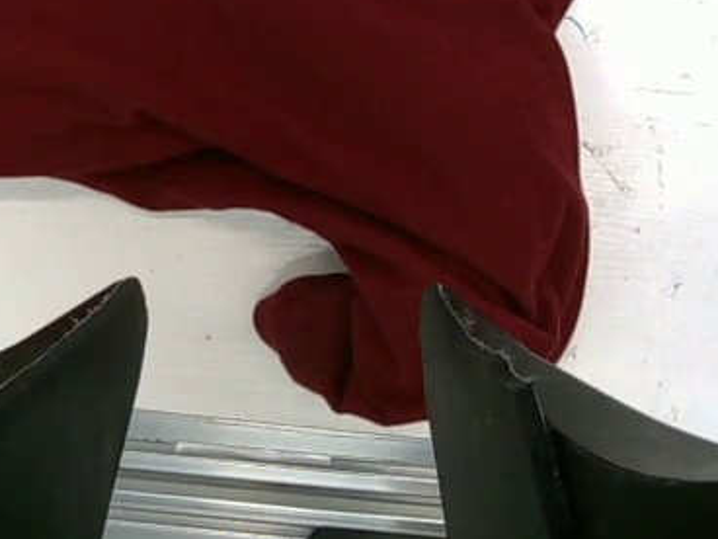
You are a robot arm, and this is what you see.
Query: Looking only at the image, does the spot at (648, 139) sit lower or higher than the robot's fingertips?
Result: higher
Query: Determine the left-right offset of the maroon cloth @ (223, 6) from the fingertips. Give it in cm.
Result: left by 2.6
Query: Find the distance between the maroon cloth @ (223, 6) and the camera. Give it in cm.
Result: 26.5
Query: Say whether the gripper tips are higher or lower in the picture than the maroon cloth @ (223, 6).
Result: lower
